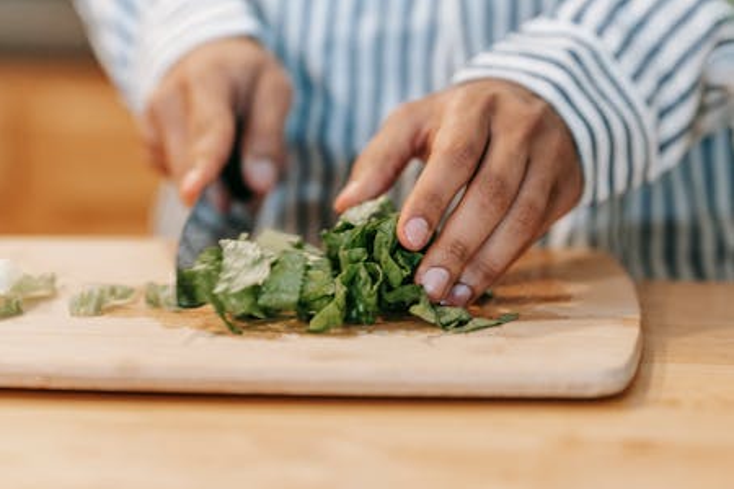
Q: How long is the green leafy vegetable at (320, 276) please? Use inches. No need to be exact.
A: 7
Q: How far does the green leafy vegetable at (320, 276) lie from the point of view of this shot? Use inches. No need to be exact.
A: 41
